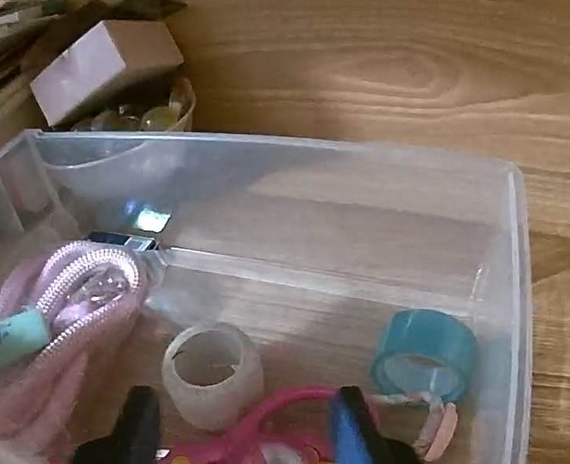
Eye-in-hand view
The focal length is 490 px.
Find the distance between the teal tape roll at (425, 362) and the camera. 16.6cm
Find the distance between point (359, 107) and the camera. 30.7cm
Find the distance between point (535, 4) and the camera. 23.0cm
Find the distance between point (204, 36) and the camera. 30.3cm
Find the distance between point (559, 173) and the camera. 29.0cm
Find the distance between point (111, 237) and the camera. 28.0cm
Tell which is farther away: point (383, 30) or point (109, 445). Point (383, 30)
